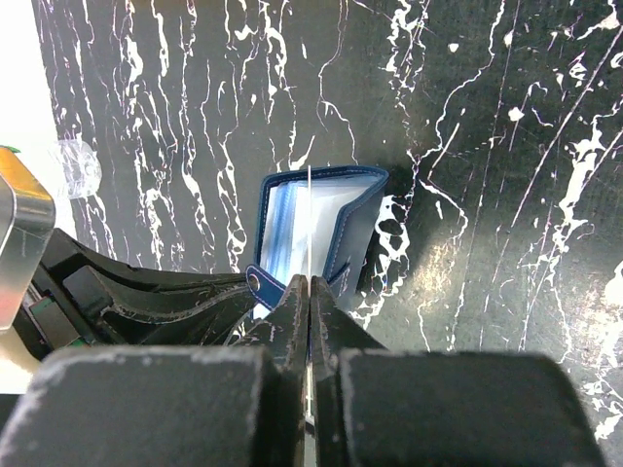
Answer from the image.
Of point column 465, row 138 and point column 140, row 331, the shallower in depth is point column 140, row 331.
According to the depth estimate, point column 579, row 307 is 197 millimetres from the camera.
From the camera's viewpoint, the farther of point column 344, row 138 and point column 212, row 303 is point column 344, row 138.
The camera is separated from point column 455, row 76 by 204 millimetres.
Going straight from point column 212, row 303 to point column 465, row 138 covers 161 millimetres.
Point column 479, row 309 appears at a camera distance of 230 millimetres.
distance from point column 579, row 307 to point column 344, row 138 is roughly 168 millimetres
